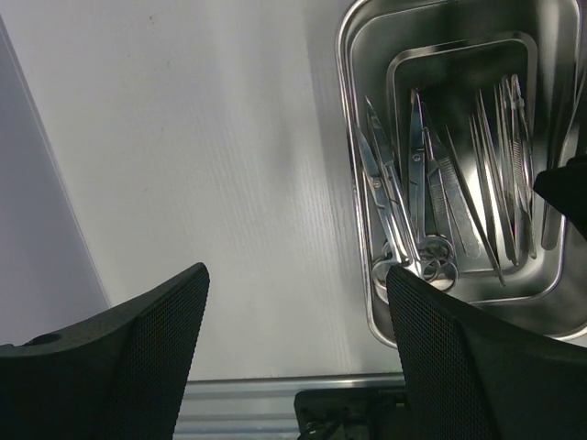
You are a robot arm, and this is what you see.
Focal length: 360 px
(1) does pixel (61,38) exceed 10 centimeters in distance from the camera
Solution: yes
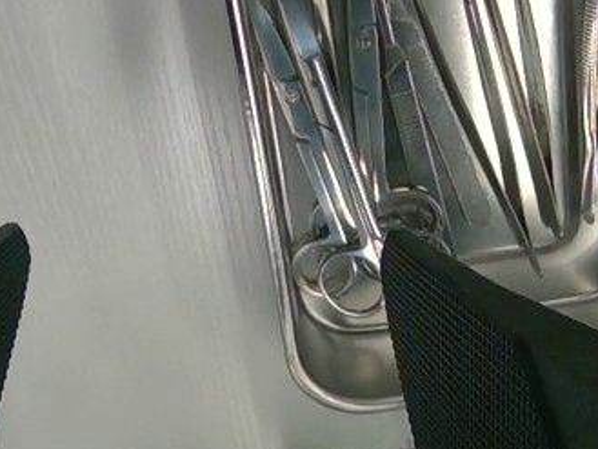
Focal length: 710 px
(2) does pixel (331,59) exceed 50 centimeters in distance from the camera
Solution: no
